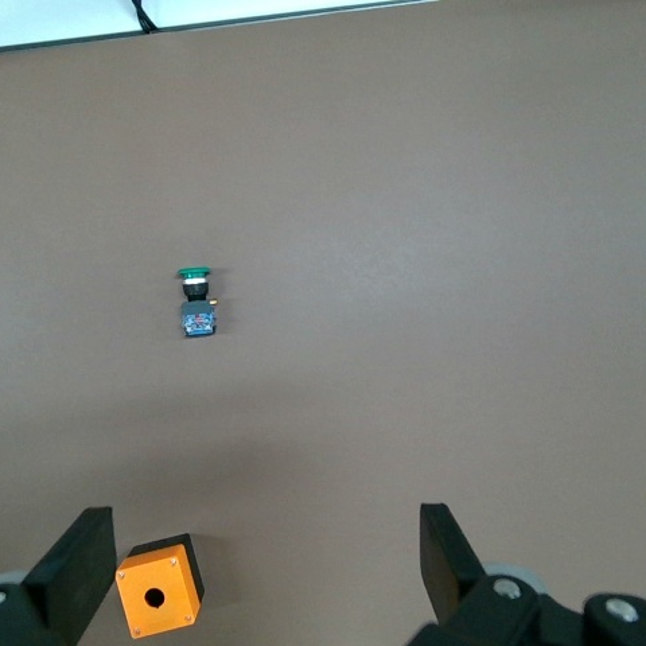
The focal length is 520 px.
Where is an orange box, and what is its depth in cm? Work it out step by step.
Position in the image: (159, 582)
Opposite edges: (120, 597), (199, 576)
Size in the image = sqrt((199 - 120)**2 + (597 - 576)**2) = 82 px
True size ~ 8.8 cm
Depth = focal length * true size / size in the image = 520 * 8.8 / 82 = 55.8 cm
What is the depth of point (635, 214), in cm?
61.9
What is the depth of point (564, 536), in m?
0.63
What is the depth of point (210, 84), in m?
0.61
